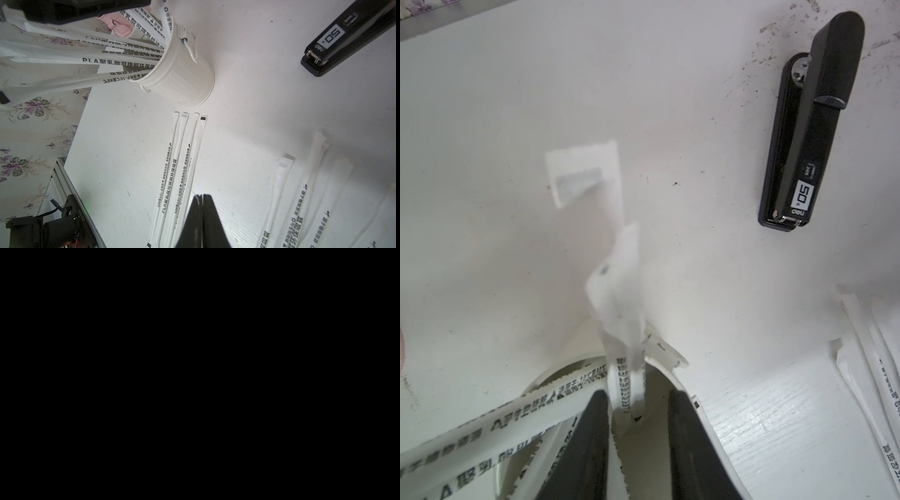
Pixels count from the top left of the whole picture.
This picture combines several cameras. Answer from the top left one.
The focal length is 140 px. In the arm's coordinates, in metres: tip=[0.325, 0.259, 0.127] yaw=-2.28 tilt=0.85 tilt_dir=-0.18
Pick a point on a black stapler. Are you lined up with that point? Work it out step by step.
Black stapler: at (346, 36)
Going straight down, the gripper lands at: (242, 180)
Error right in the picture ≈ 0.120 m
Error up in the picture ≈ 0.138 m
Picture right, in the arm's axes = (cos(yaw), sin(yaw)) = (cos(-2.28), sin(-2.28)) = (-0.651, -0.759)
Picture up, in the arm's axes = (-sin(yaw), cos(yaw)) = (0.759, -0.651)
Move = error right * picture right + error up * picture up = 0.120 * (-0.651, -0.759) + 0.138 * (0.759, -0.651) = (0.027, -0.181) m
New position = tip + move = (0.325, 0.259) + (0.027, -0.181) = (0.352, 0.078) m
Length of the move = sqrt(0.027^2 + (-0.181)^2) = 0.183 m
Lined up (within 0.02 m)? 0.183 >= 0.02, so no
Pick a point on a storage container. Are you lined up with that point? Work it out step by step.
Storage container: at (182, 81)
Going straight down, the gripper lands at: (242, 180)
Error right in the picture ≈ -0.058 m
Error up in the picture ≈ 0.124 m
Picture right, in the arm's axes = (cos(yaw), sin(yaw)) = (cos(-2.28), sin(-2.28)) = (-0.651, -0.759)
Picture up, in the arm's axes = (-sin(yaw), cos(yaw)) = (0.759, -0.651)
Move = error right * picture right + error up * picture up = -0.058 * (-0.651, -0.759) + 0.124 * (0.759, -0.651) = (0.132, -0.037) m
New position = tip + move = (0.325, 0.259) + (0.132, -0.037) = (0.457, 0.222) m
Length of the move = sqrt(0.132^2 + (-0.037)^2) = 0.137 m
Lined up (within 0.02 m)? 0.137 >= 0.02, so no
